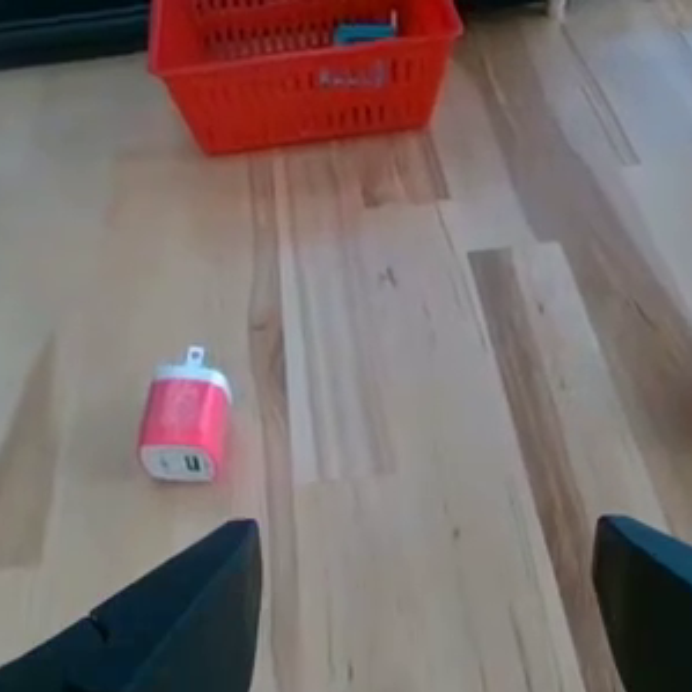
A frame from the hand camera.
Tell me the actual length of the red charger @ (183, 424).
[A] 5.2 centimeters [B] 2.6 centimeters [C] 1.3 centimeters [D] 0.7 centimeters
[A]
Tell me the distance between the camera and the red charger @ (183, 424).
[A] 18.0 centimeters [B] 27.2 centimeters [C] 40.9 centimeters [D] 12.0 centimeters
[B]
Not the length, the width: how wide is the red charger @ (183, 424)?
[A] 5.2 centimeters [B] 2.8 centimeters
[B]
